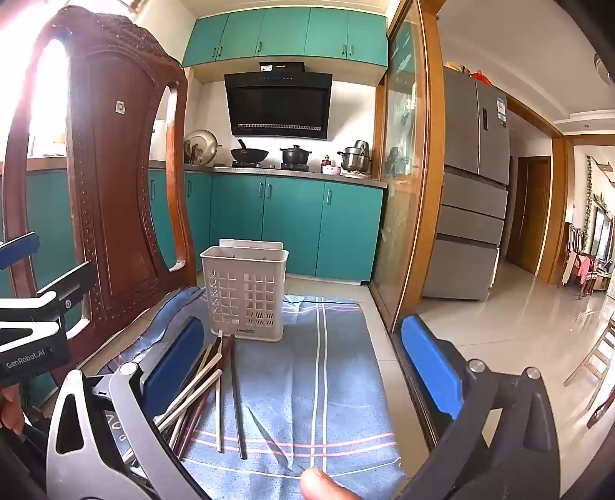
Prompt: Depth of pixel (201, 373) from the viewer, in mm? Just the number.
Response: 282

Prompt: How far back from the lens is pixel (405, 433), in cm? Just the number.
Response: 57.3

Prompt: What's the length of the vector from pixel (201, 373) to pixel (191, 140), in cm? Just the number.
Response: 177.2

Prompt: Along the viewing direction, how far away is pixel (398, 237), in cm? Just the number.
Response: 128.5

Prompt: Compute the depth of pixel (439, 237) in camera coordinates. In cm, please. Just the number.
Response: 145.0

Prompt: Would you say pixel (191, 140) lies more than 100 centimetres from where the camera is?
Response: Yes

